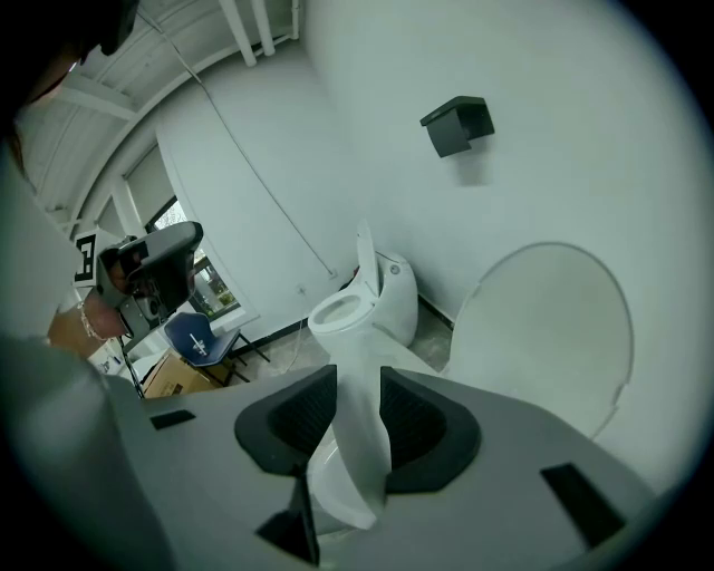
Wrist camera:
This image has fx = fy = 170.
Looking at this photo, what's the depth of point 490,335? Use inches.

10.7 inches.

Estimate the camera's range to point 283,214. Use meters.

1.248 meters.

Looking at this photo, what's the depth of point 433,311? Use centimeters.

115.5 centimeters.

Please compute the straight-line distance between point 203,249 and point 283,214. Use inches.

32.1 inches.

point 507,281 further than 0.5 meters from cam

No.

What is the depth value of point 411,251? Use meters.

1.123 meters.

